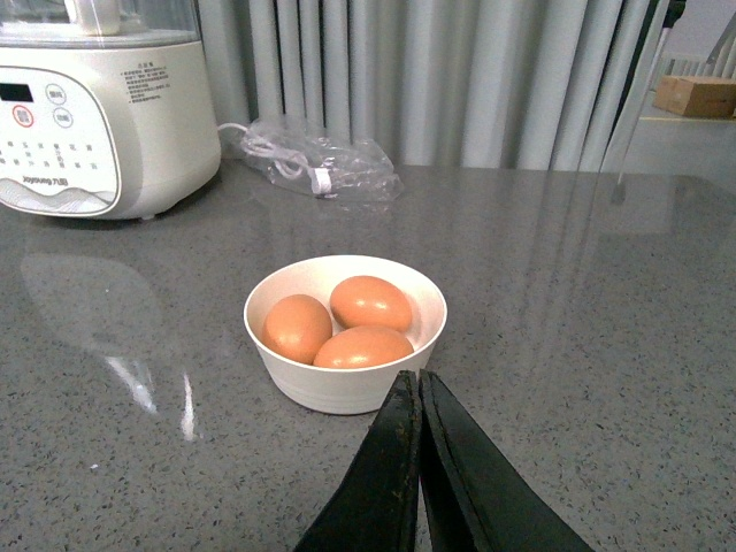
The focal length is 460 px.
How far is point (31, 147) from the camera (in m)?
0.405
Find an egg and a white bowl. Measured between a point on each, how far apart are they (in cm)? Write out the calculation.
Egg: pixel (361, 345), depth ≈ 24.4 cm
White bowl: pixel (326, 390), depth ≈ 23.4 cm
Offset in the image plane ≈ 2.8 cm
Depth offset = 24.4 - 23.4 = 1.0 cm
Total distance = sqrt(offset in the image plane^2 + depth offset^2) = sqrt(2.8^2 + 1.0^2) = 3.0 cm
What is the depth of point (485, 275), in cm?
39.7
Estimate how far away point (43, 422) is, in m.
0.249
